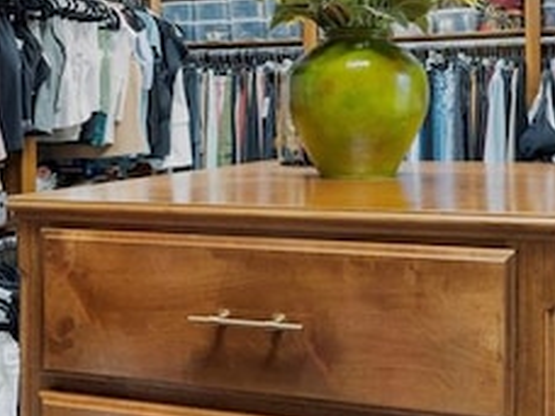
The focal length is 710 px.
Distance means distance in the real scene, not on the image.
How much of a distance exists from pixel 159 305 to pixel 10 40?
1556 mm

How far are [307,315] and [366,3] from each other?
465mm

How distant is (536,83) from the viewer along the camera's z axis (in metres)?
2.54

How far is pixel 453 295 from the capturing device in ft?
2.36

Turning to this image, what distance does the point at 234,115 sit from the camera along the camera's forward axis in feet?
10.1

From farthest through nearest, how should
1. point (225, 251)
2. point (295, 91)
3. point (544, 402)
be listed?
point (295, 91)
point (225, 251)
point (544, 402)

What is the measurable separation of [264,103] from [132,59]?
0.62m

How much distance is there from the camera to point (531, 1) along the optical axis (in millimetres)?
2514

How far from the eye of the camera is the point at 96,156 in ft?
8.69

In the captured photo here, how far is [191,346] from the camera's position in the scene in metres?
0.85

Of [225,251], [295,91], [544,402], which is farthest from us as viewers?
[295,91]

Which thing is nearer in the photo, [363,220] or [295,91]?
[363,220]

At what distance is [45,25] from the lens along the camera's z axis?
2335 mm

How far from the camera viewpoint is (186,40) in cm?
325

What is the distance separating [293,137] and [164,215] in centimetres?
63

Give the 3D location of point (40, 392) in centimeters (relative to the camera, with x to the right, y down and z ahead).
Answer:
(-28, 22, 94)

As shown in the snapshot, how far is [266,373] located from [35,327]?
0.31 m

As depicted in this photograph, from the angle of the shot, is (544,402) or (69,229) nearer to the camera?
(544,402)

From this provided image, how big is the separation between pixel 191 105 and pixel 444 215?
2482 millimetres

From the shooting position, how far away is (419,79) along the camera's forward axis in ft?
3.40

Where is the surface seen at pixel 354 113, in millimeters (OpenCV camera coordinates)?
(116, -140, 1020)

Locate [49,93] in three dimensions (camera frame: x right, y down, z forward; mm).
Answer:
(-702, -374, 2348)
